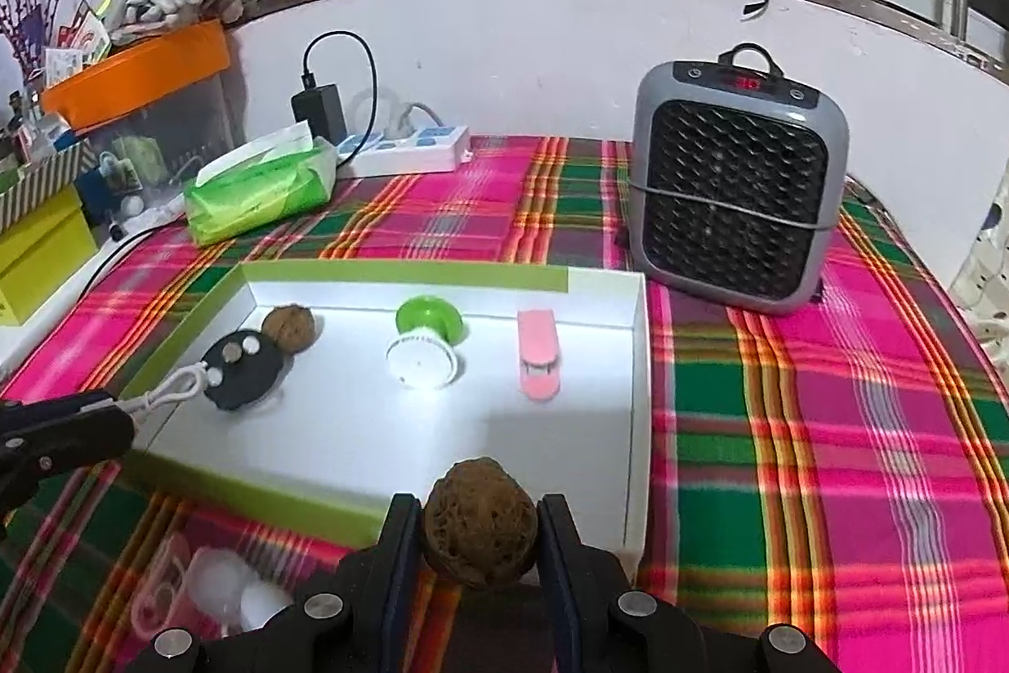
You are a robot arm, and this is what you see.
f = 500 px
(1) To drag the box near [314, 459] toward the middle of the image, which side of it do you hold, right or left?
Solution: right
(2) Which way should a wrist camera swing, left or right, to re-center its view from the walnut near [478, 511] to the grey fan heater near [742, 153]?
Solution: right
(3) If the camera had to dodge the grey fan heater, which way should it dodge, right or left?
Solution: left
